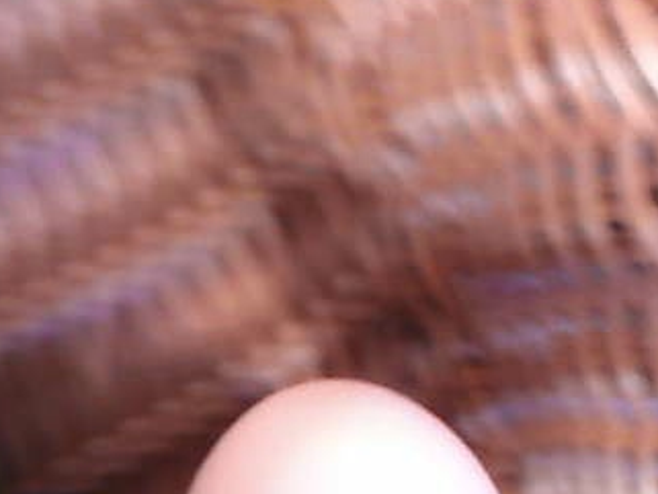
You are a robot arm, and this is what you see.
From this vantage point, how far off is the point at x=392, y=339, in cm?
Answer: around 13.9 cm
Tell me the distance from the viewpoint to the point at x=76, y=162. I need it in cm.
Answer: around 12.6 cm
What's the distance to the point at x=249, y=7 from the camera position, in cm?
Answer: around 13.1 cm
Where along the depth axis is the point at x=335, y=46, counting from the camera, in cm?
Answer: around 13.0 cm
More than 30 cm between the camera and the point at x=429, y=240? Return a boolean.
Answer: false
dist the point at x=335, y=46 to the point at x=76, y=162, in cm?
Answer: around 3.8 cm
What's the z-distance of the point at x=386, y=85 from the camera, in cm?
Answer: around 12.7 cm
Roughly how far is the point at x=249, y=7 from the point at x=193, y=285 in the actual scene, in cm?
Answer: around 3.9 cm
